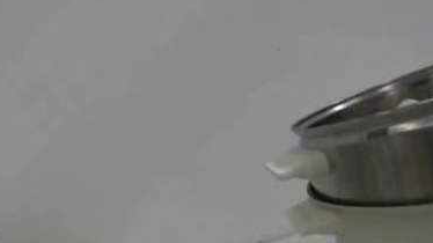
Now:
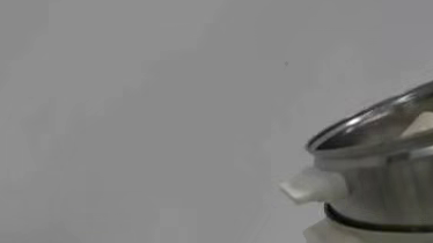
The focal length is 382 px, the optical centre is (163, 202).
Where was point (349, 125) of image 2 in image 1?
[334, 111]
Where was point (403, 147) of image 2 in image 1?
[382, 123]
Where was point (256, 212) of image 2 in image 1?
[243, 197]
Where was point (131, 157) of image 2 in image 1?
[122, 139]
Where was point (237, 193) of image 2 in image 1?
[226, 178]
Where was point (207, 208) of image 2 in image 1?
[196, 192]
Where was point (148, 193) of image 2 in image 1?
[138, 175]
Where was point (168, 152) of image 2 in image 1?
[159, 134]
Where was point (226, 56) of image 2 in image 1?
[219, 40]
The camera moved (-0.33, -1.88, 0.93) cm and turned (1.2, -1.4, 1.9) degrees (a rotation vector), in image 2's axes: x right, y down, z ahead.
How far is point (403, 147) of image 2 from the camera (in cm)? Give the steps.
Same point in image 1: (382, 123)
Lens distortion: small
Without the rotation = (382, 123) rotated by (-1.2, 1.4, -1.9) degrees = (391, 123)
Shift in y = 123 - 147 = -24 px
Pixels from centre = 123 - 202 = -79 px
Depth = (focal length · move down - pixels from centre · move ahead) / shift = (382 · (-1.88) - (-79) · 0.93) / (-24) = (-718.16 - (-73.47)) / (-24) = -644.69 / (-24) = 26.9 cm
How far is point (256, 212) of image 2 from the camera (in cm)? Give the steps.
Same point in image 1: (243, 197)
Lens distortion: small
Without the rotation = (243, 197) rotated by (-1.2, 1.4, -1.9) degrees = (253, 202)
Shift in y = 202 - 212 = -10 px
Pixels from centre = 202 - 202 = 0 px
Depth = (focal length · move down - pixels from centre · move ahead) / shift = (382 · (-1.88) - 0 · 0.93) / (-10) = (-718.16 - 0) / (-10) = -718.16 / (-10) = 71.8 cm
